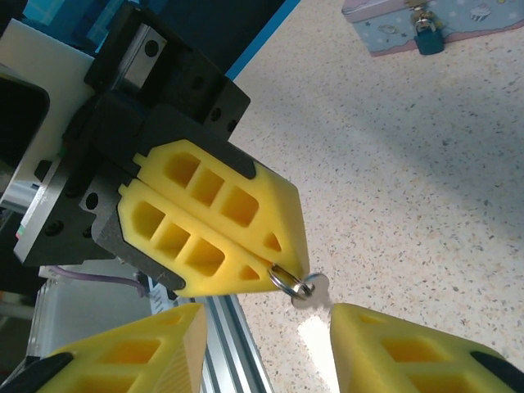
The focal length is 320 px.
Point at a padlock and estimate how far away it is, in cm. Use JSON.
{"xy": [428, 38], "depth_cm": 33.9}
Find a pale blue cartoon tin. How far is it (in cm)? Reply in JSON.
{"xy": [382, 24], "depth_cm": 35.9}
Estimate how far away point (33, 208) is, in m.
0.117
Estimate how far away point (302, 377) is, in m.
0.294
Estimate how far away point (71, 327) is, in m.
0.653
